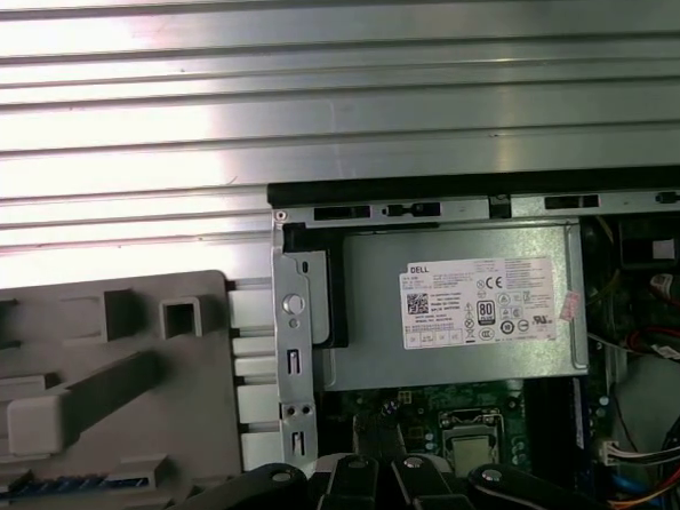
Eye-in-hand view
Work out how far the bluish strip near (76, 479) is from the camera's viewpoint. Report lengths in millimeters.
About 360 mm.
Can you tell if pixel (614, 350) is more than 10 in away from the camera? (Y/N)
Y.
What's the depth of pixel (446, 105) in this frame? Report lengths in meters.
About 0.388 m.
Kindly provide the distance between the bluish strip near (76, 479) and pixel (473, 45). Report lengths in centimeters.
About 48.8 cm.
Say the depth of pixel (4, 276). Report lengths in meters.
About 0.381 m.
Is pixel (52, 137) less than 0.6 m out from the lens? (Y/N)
Y.
